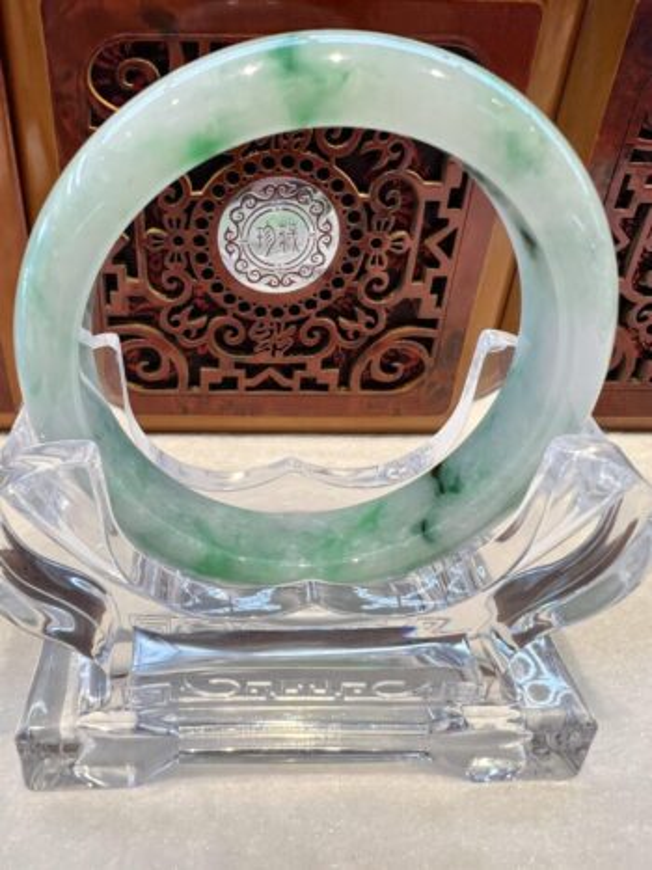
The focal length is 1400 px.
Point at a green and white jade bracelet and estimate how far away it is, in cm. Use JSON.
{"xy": [289, 105], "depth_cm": 16.8}
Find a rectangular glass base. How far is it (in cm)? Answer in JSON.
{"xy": [302, 708], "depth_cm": 19.1}
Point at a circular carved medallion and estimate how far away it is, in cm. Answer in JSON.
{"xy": [278, 235], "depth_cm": 23.8}
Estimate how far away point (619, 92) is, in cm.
23.0
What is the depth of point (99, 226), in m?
0.17
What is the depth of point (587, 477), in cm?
17.9
